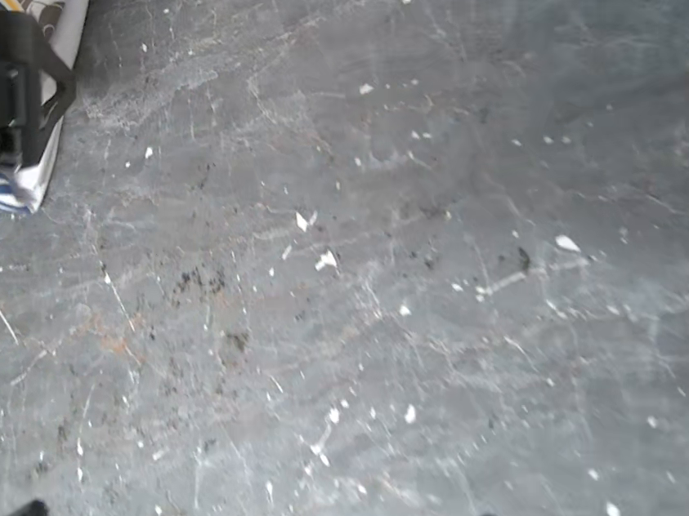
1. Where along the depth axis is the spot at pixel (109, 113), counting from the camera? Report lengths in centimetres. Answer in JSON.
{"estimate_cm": 33.2}
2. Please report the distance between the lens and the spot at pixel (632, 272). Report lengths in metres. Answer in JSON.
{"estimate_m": 0.256}
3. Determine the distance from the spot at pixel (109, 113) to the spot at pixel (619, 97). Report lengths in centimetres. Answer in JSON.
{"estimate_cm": 28.3}
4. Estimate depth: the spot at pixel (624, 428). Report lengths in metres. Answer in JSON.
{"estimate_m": 0.249}
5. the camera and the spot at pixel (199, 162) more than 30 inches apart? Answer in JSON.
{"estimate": false}
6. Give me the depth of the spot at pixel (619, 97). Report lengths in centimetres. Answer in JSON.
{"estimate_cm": 26.7}
